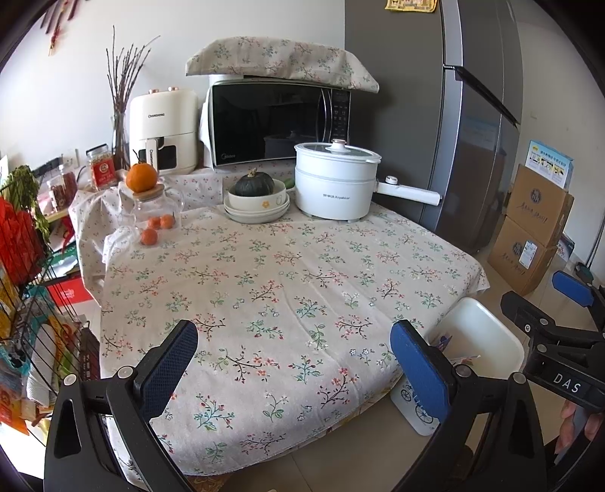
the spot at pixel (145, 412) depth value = 5.3 centimetres
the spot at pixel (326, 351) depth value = 28.6 centimetres
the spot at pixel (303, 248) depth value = 48.5 centimetres
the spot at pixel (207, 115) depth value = 52.4 centimetres
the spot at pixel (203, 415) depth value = 19.8 centimetres
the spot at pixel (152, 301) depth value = 33.4 centimetres
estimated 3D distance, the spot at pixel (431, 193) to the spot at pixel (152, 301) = 72.1 centimetres
